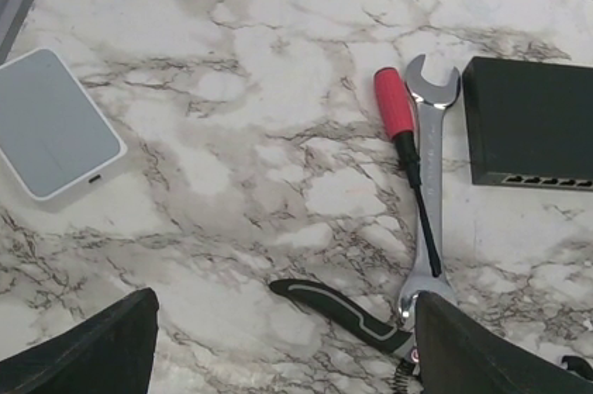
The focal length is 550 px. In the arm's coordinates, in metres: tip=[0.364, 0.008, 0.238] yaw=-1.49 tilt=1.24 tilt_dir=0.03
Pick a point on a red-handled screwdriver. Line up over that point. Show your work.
Red-handled screwdriver: at (395, 104)
Spot straight below the gripper: (249, 384)
Offset right in the image ≈ 0.100 m
Offset up in the image ≈ 0.204 m
Image right, in the arm's axes = (cos(yaw), sin(yaw)) = (cos(-1.49), sin(-1.49)) = (0.081, -0.997)
Image up, in the arm's axes = (-sin(yaw), cos(yaw)) = (0.997, 0.081)
Move = offset right · image right + offset up · image up = 0.100 · (0.081, -0.997) + 0.204 · (0.997, 0.081) = (0.211, -0.083) m
Goal = tip + move = (0.364, 0.008) + (0.211, -0.083) = (0.575, -0.075) m
Distance to move = √(0.211² + (-0.083)²) = 0.227 m
Lined up before the move (within 0.02 m)? 0.227 ≥ 0.02, so no
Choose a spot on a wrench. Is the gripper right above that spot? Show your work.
Wrench: at (433, 97)
Spot straight below the gripper: (249, 384)
Offset right in the image ≈ 0.134 m
Offset up in the image ≈ 0.219 m
Image right, in the arm's axes = (cos(yaw), sin(yaw)) = (cos(-1.49), sin(-1.49)) = (0.081, -0.997)
Image up, in the arm's axes = (-sin(yaw), cos(yaw)) = (0.997, 0.081)
Move = offset right · image right + offset up · image up = 0.134 · (0.081, -0.997) + 0.219 · (0.997, 0.081) = (0.229, -0.116) m
Goal = tip + move = (0.364, 0.008) + (0.229, -0.116) = (0.593, -0.108) m
Distance to move = √(0.229² + (-0.116)²) = 0.257 m
Lined up (within 0.02 m)? 0.257 ≥ 0.02, so no
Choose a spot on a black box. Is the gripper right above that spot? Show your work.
Black box: at (551, 125)
Spot straight below the gripper: (249, 384)
Offset right in the image ≈ 0.219 m
Offset up in the image ≈ 0.191 m
Image right, in the arm's axes = (cos(yaw), sin(yaw)) = (cos(-1.49), sin(-1.49)) = (0.081, -0.997)
Image up, in the arm's axes = (-sin(yaw), cos(yaw)) = (0.997, 0.081)
Move = offset right · image right + offset up · image up = 0.219 · (0.081, -0.997) + 0.191 · (0.997, 0.081) = (0.208, -0.203) m
Goal = tip + move = (0.364, 0.008) + (0.208, -0.203) = (0.572, -0.195) m
Distance to move = √(0.208² + (-0.203)²) = 0.291 m
Lined up (within 0.02 m)? 0.291 ≥ 0.02, so no
